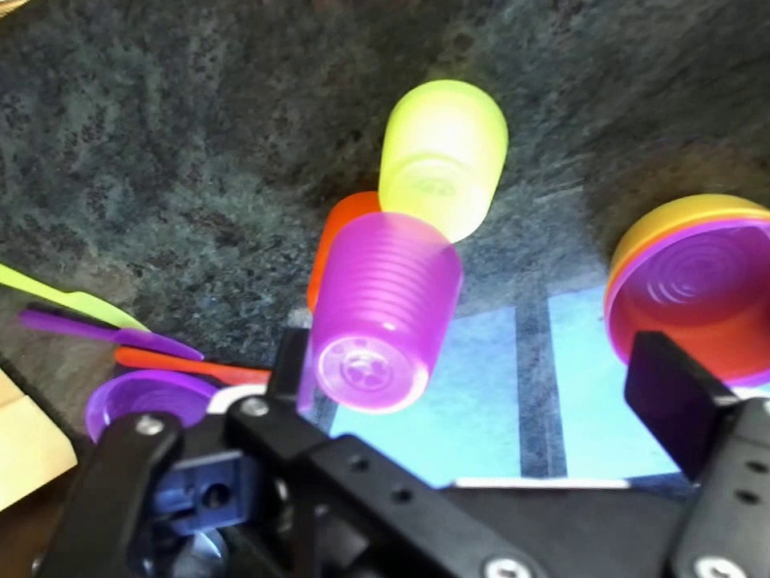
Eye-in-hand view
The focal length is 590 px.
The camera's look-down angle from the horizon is 54°.
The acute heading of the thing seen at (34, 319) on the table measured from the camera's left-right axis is 6°.
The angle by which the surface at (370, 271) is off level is 80°.
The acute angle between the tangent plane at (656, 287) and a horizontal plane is 4°.
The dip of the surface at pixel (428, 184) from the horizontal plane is 2°.
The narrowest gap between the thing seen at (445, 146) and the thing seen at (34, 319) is 27.2 cm.
